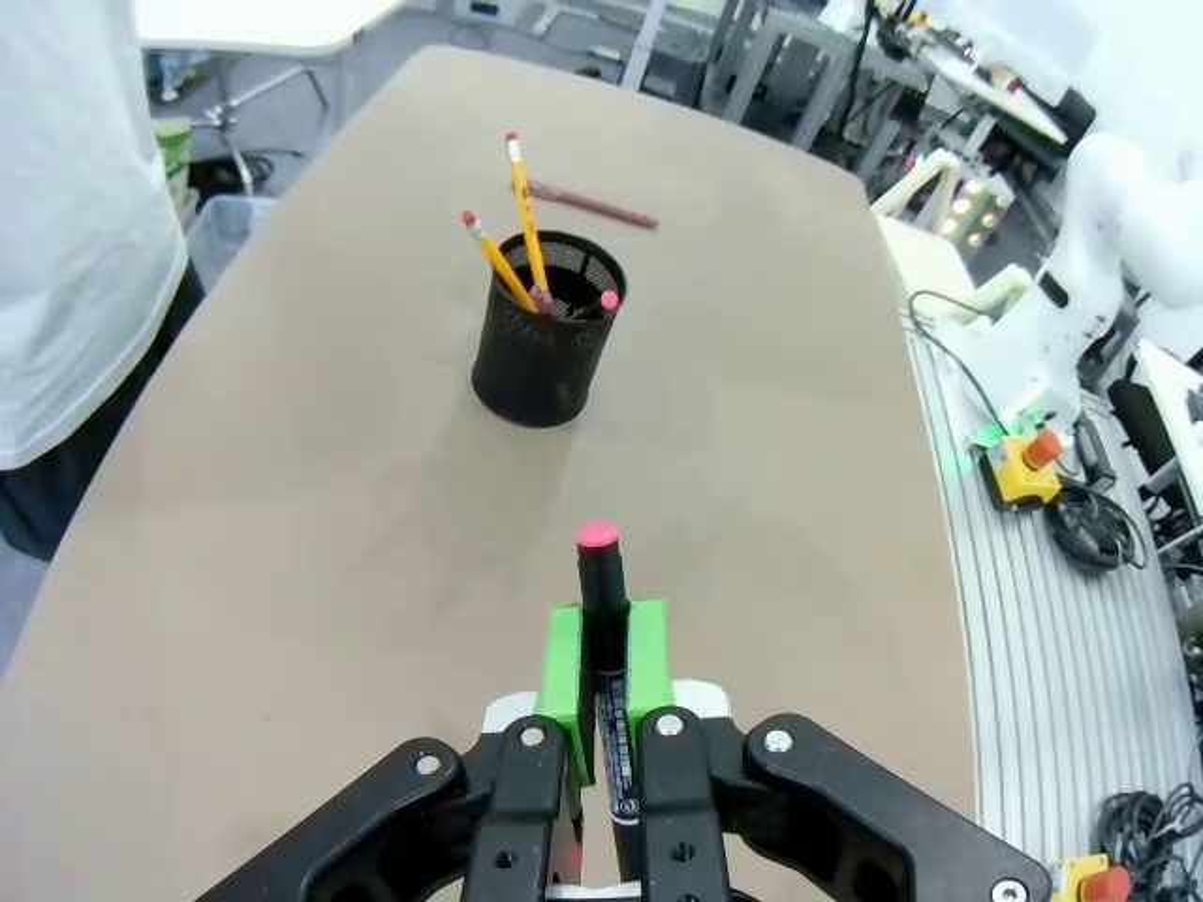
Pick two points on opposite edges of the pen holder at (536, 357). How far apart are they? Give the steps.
Real size ~ 12.7 cm
Opposite edges: (507, 420), (578, 238)
Size in pixels = sqrt((578 - 507)**2 + (420 - 238)**2) = 195 px
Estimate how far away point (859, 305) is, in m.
0.646
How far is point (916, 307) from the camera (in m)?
1.026
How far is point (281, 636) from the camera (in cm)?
33.0
